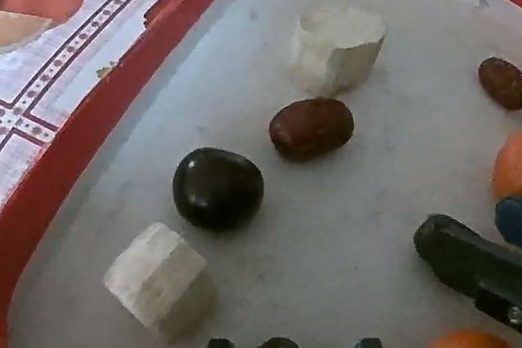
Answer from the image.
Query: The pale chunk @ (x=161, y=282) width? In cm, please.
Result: About 2.7 cm.
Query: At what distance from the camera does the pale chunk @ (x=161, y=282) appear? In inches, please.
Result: About 4.5 in.
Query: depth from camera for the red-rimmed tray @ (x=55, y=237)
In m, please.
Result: About 0.132 m.
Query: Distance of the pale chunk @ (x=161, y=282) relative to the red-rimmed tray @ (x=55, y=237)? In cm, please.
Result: About 4.5 cm.
